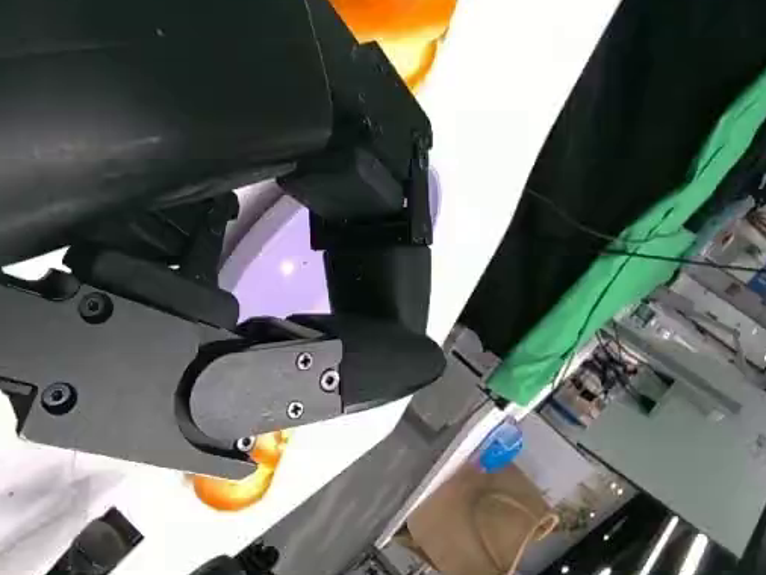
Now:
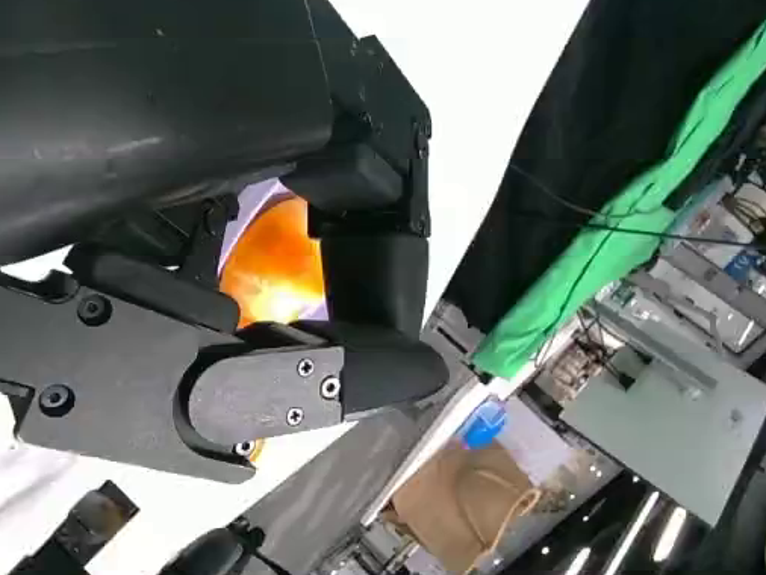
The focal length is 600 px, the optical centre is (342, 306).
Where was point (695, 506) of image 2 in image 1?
[720, 535]
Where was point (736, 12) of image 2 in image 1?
[758, 37]
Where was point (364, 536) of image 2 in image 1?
[379, 553]
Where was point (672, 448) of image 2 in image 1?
[695, 474]
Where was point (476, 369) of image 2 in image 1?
[491, 394]
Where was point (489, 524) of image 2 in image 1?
[506, 549]
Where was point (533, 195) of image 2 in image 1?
[550, 221]
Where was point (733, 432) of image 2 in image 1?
[759, 456]
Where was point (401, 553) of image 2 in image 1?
[418, 570]
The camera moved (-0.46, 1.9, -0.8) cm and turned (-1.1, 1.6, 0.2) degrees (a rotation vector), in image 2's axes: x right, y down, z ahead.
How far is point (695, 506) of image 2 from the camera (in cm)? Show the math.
In image 1: (720, 535)
Lens distortion: small
With the camera's turn undone = (720, 535) rotated by (1.1, -1.6, -0.2) degrees = (695, 517)
Shift in y = 517 - 506 = 11 px
Pixels from centre = 517 - 306 = 211 px
Depth = (focal length * move down - pixels from centre * move ahead) / shift = (600 * 1.9 - 211 * (-0.8)) / 11 = (1140 - (-168.8)) / 11 = 1308.8 / 11 = 119.0 cm
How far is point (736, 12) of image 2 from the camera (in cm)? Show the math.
In image 1: (758, 37)
Lens distortion: too large to triangulate
Estimated depth ≈ 62.3 cm
